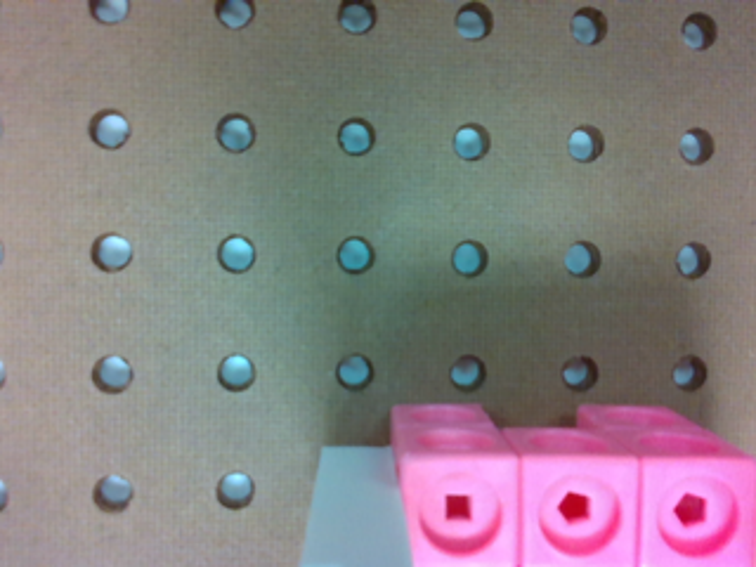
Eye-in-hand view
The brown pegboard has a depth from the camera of 0.16 metres.
